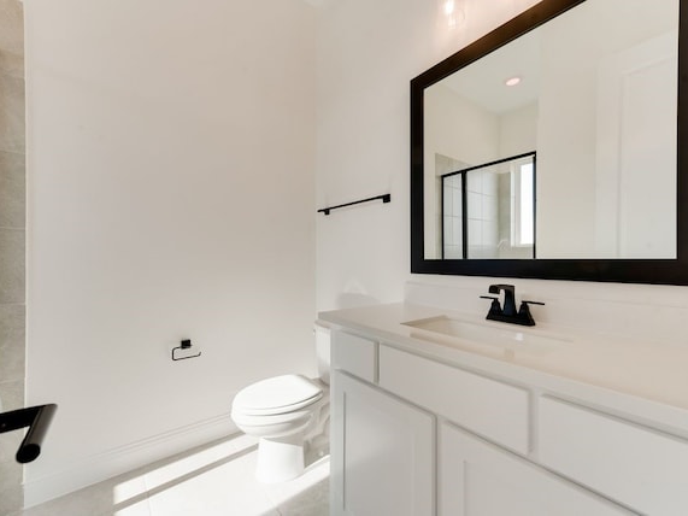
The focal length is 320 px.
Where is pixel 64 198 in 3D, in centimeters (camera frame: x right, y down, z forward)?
(-125, -27, 143)

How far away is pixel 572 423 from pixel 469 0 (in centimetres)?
157

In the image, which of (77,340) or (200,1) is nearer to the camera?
(77,340)

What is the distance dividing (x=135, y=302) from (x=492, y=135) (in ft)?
5.96

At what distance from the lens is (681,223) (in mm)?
856

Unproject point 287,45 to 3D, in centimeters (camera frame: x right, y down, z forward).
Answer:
(-38, -141, 213)

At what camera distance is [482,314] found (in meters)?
1.26

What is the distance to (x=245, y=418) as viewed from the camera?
1429 mm

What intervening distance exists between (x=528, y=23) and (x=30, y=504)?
2.78 meters

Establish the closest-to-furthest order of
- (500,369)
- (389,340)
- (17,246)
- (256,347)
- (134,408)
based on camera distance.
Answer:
(500,369) → (389,340) → (17,246) → (134,408) → (256,347)

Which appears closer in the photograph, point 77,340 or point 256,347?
point 77,340

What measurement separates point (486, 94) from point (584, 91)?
1.16 ft

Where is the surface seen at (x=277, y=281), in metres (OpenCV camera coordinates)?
(-0.43, 0.15, 2.09)

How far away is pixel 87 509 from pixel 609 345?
81.5 inches

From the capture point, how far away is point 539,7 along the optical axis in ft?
3.68

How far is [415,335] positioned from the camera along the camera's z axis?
0.94 meters

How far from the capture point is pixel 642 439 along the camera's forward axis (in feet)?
1.83

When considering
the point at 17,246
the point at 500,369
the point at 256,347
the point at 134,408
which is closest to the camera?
the point at 500,369

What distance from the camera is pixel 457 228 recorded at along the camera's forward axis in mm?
1420

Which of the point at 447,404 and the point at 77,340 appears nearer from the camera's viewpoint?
the point at 447,404

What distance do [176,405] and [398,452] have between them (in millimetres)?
1337

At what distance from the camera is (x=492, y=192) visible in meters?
1.30

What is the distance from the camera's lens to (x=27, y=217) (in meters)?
1.35
